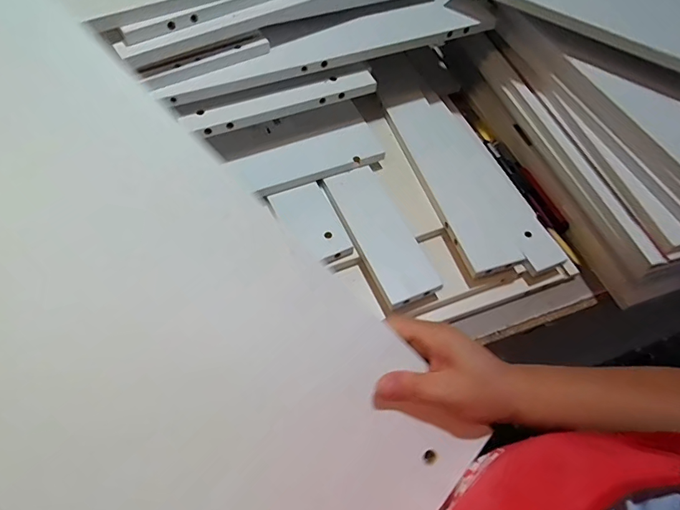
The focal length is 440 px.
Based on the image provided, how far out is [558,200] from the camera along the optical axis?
2.299 feet

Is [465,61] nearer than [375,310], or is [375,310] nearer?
[375,310]

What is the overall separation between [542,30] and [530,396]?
0.588 metres

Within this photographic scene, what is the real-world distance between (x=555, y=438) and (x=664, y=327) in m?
1.427

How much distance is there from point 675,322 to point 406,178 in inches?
48.48

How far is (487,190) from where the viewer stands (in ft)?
2.307

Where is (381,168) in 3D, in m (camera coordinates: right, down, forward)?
(0.069, -0.142, 0.713)

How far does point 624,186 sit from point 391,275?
342 millimetres

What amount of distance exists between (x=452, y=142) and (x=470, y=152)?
0.036 meters

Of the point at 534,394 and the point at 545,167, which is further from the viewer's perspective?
the point at 545,167

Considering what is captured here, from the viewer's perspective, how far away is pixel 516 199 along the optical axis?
70.7cm

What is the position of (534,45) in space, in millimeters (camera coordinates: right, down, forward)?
(316, -339, 702)

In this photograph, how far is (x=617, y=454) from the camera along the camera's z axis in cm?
25.6

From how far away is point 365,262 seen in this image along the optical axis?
619 mm

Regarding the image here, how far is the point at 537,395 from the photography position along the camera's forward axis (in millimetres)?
332

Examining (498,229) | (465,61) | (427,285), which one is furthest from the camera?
(465,61)

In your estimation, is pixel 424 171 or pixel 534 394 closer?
pixel 534 394

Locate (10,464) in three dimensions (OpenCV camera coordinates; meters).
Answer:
(-0.206, 0.131, 0.280)

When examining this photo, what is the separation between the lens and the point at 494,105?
32.51 inches

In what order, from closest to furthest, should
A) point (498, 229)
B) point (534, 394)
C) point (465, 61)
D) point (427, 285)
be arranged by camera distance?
point (534, 394)
point (427, 285)
point (498, 229)
point (465, 61)

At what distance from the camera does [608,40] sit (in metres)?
0.606

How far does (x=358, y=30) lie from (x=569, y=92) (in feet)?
1.447

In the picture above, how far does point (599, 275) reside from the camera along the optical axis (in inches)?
25.74
